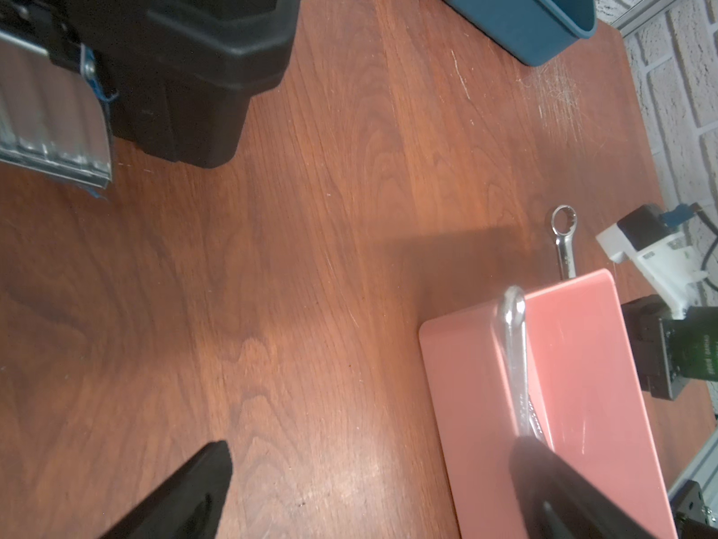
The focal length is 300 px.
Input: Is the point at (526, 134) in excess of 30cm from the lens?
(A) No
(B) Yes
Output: B
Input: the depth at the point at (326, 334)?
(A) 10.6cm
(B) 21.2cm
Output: B
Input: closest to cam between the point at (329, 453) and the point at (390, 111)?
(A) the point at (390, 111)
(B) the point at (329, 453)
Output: B
